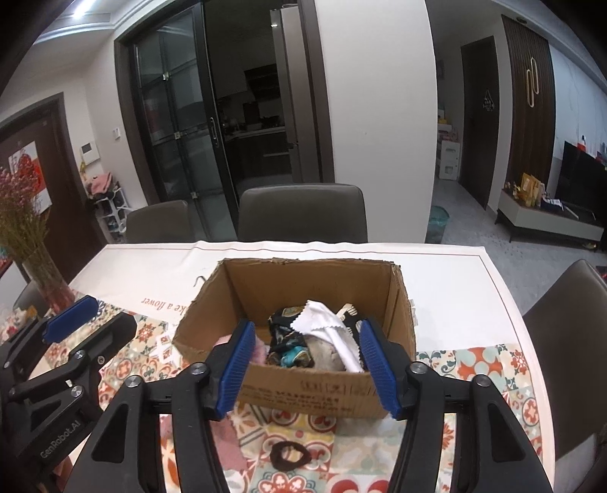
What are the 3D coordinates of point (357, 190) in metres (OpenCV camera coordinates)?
(0.134, -0.189, 0.596)

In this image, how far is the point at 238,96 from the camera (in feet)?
9.431

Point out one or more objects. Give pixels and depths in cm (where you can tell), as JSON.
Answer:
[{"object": "open cardboard box", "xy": [315, 391], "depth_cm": 19.3}, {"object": "dark hair tie", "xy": [290, 453]}, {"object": "dark patterned scarf", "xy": [288, 338], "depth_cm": 28.5}, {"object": "pink cloth", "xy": [228, 444], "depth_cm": 23.0}, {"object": "white cloth", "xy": [326, 328], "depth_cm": 26.3}]

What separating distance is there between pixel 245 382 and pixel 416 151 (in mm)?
1329

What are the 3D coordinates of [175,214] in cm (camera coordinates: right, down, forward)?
(-45.4, -16.3, 70.3)

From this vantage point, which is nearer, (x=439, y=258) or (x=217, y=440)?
(x=217, y=440)

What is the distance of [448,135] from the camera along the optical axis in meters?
2.679

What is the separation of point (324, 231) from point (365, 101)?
0.869 meters

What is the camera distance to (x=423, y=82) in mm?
838

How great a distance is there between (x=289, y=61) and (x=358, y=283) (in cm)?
148.0

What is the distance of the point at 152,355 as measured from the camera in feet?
1.167

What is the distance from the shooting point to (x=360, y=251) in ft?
1.791

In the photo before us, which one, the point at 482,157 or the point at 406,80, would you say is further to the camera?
the point at 482,157

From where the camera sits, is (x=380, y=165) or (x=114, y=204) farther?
(x=114, y=204)

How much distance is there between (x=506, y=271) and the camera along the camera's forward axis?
1.355 metres

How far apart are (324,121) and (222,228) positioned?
1214 mm

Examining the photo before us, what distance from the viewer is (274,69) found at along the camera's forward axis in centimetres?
246.7

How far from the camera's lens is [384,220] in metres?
1.406
